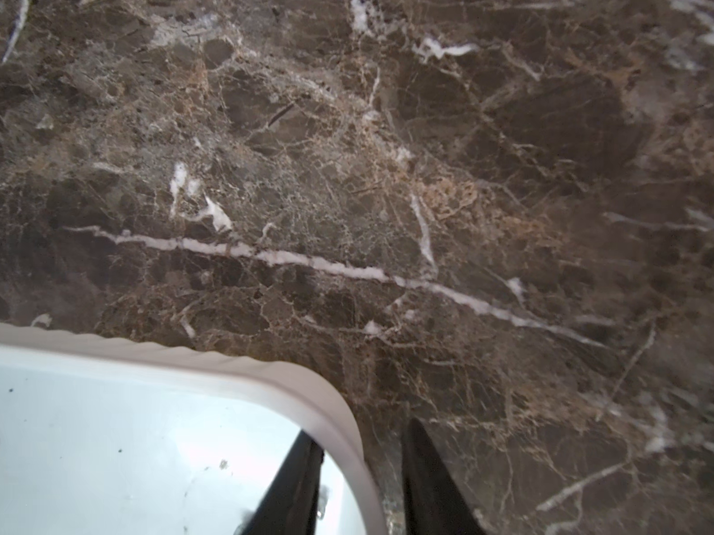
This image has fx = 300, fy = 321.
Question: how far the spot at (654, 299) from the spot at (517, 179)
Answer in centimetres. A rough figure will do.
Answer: 8 centimetres

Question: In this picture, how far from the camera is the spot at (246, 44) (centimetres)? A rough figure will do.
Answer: 16 centimetres

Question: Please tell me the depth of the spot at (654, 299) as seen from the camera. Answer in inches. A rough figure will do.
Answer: 6 inches

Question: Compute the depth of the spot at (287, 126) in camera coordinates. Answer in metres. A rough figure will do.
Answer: 0.16 metres

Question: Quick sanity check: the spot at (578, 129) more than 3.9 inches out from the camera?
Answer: yes

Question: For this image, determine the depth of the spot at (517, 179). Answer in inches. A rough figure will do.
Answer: 6 inches

